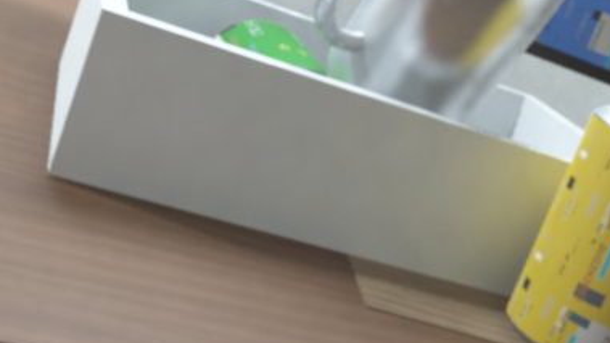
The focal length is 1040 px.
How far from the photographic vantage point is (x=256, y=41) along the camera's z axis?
1.866 feet

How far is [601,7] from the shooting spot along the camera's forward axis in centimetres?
80.8

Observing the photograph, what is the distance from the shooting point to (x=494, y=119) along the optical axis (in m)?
0.693

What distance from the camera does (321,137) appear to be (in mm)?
472

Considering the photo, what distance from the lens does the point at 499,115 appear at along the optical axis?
2.273 feet

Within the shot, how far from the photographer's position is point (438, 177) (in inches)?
19.27

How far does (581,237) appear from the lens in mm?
442

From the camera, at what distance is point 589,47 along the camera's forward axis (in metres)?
0.817

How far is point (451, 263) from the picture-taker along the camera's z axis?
50.6cm
